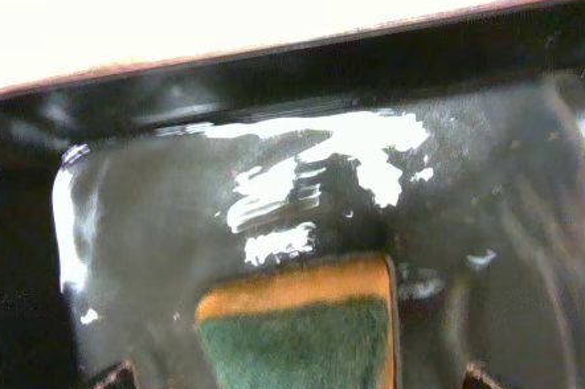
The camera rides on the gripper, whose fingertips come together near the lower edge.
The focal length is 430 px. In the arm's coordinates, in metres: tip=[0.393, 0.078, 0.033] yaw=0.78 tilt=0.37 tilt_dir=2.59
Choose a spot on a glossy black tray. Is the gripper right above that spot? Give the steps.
Glossy black tray: at (9, 191)
Going straight down, the gripper lands at: (307, 337)
Offset right in the picture ≈ -0.085 m
Offset up in the picture ≈ 0.043 m
Picture right, in the arm's axes = (cos(yaw), sin(yaw)) = (cos(0.78), sin(0.78)) = (0.711, 0.703)
Picture up, in the arm's axes = (-sin(yaw), cos(yaw)) = (-0.703, 0.711)
Move = offset right × picture right + offset up × picture up = -0.085 × (0.711, 0.703) + 0.043 × (-0.703, 0.711) = (-0.091, -0.029) m
Target = tip + move = (0.393, 0.078) + (-0.091, -0.029) = (0.302, 0.049) m
Distance to move = √((-0.091)² + (-0.029)²) = 0.096 m
Lined up (within 0.02 m)? 0.096 ≥ 0.02, so no
